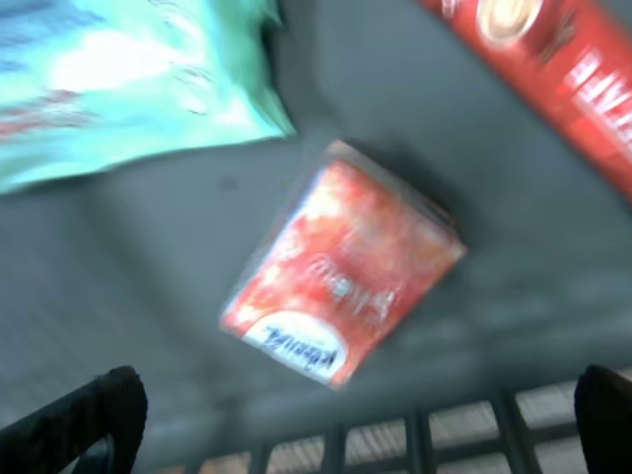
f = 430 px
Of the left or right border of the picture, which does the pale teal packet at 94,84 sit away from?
right
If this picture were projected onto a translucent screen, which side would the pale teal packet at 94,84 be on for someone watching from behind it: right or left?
right
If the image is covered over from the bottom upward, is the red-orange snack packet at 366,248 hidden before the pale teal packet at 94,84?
yes
